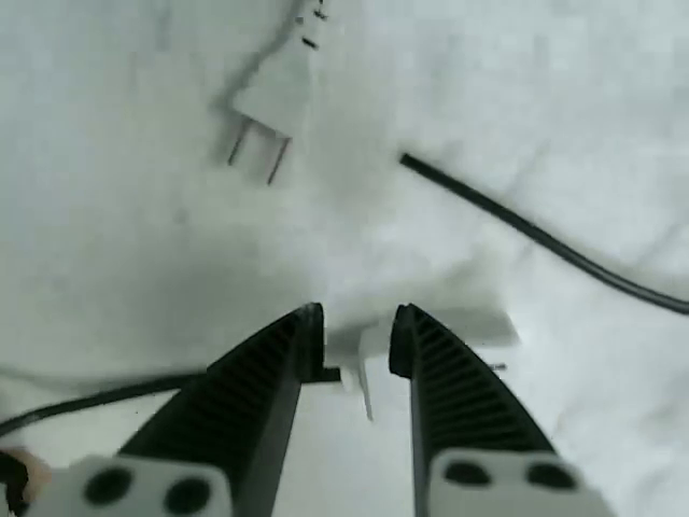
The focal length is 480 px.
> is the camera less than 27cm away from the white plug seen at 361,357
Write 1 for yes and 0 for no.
1
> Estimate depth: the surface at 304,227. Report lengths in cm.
15.4cm.
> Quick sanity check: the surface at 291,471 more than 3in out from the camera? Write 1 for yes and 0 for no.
1
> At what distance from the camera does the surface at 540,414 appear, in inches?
6.8in.
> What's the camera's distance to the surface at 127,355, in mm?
171mm.
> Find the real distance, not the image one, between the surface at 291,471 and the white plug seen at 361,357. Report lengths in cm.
5.8cm.
